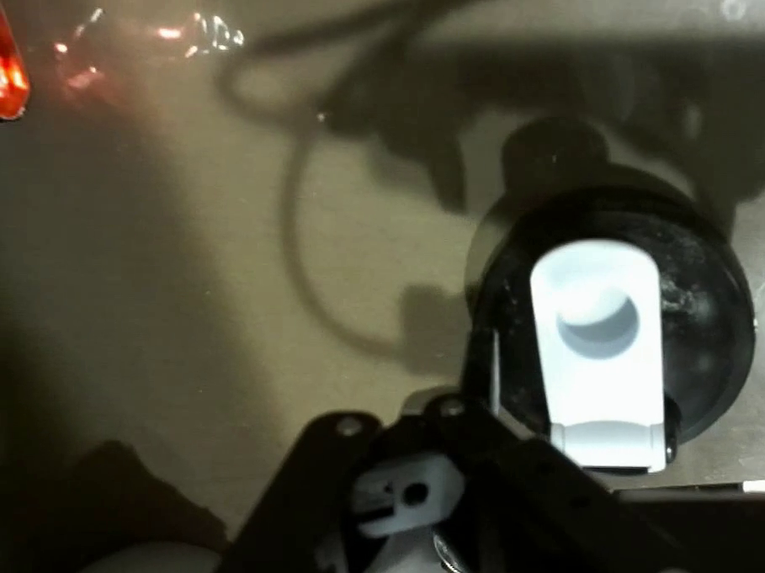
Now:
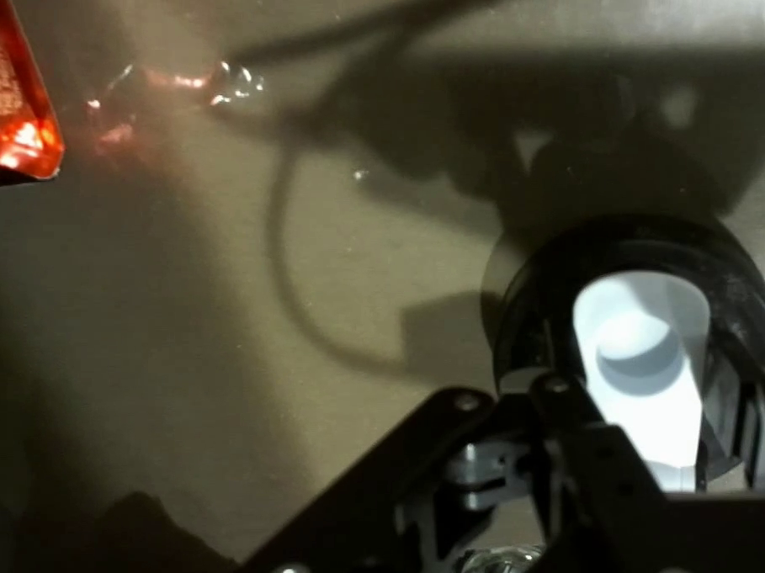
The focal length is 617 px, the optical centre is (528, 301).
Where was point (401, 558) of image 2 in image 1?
on the gripper
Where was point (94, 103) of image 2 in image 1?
[62, 48]
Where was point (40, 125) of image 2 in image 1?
[5, 65]
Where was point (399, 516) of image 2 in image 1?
on the gripper
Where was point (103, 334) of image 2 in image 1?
[74, 280]
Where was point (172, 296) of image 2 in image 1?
[142, 242]
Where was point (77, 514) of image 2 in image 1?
[52, 463]
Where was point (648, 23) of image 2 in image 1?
out of view
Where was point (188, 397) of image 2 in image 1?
[159, 345]
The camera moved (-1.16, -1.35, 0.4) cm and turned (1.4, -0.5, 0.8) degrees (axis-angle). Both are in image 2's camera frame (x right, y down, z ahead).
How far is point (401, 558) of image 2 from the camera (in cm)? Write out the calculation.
Match in image 1: it moves with the camera, so can't triangulate
Estimated depth ≈ 8.4 cm
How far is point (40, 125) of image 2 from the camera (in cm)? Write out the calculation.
Match in image 1: (5, 65)
Lens distortion: small
Without the rotation = (5, 65) rotated by (-1.4, 0.5, -0.8) degrees = (16, 91)
Shift in y = 91 - 125 = -34 px
Pixels from centre = 91 - 301 = -210 px
Depth = (focal length · move down - pixels from centre · move ahead) / shift = (617 · (-1.35) - (-210) · 0.4) / (-34) = (-832.95 - (-84)) / (-34) = -748.95 / (-34) = 22.0 cm
